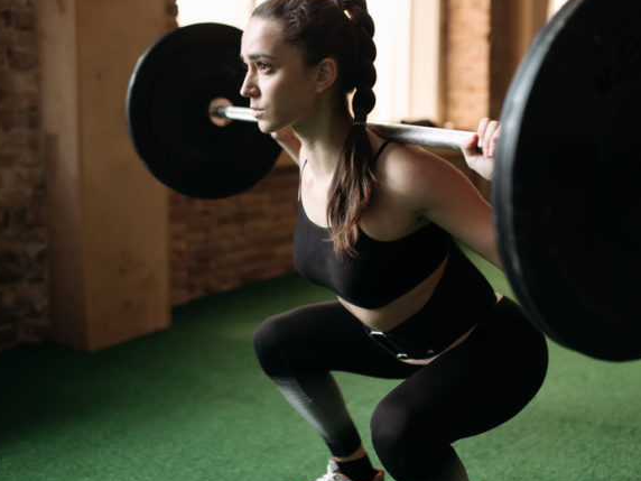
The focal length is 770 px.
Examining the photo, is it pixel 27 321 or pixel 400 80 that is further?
pixel 400 80

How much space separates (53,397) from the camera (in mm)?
2617

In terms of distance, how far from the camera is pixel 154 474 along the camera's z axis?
6.82 ft

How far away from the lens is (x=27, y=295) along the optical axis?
3.11 m

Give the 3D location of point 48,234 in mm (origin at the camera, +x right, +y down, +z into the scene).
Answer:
(-1102, -23, 3109)

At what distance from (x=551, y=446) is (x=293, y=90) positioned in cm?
139

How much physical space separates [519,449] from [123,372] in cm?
145

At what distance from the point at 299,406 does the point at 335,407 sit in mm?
85

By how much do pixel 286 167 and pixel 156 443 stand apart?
238 centimetres

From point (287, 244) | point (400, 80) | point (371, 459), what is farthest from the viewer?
point (400, 80)

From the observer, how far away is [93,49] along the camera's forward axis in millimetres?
2908

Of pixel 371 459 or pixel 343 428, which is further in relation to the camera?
pixel 371 459

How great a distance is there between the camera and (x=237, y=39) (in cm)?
214

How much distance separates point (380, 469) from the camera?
1951mm

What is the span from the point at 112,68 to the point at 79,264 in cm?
77

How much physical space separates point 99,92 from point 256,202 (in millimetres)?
1435

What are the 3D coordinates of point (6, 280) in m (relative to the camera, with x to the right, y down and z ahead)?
(-1.24, 0.16, 3.03)

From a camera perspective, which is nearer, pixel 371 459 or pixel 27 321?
pixel 371 459

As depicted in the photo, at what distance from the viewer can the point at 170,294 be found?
3732 millimetres

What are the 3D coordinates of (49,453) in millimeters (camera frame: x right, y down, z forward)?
(-778, 612, 2208)

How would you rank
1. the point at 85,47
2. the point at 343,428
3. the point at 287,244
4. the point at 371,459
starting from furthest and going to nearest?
the point at 287,244 → the point at 85,47 → the point at 371,459 → the point at 343,428

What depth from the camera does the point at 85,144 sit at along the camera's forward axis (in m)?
2.93

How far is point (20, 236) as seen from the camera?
305 cm
